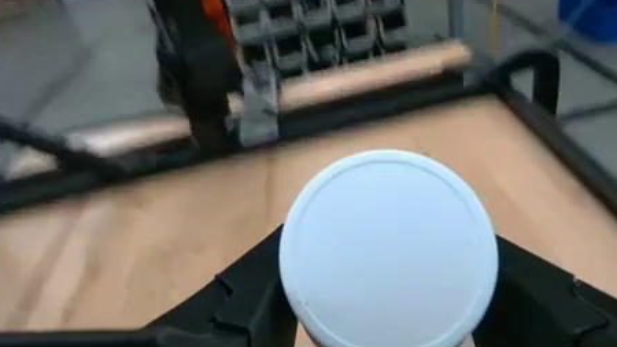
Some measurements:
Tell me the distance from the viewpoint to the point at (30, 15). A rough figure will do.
570 cm.
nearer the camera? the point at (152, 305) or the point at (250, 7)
The point at (152, 305).
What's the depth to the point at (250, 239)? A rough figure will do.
45 cm.
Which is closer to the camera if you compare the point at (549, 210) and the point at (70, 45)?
The point at (549, 210).
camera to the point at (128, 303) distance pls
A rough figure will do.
42 cm.
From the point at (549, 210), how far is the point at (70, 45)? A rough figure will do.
504 cm.
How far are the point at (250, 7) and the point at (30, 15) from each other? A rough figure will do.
504 cm.
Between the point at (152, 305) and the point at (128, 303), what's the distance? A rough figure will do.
3 cm.
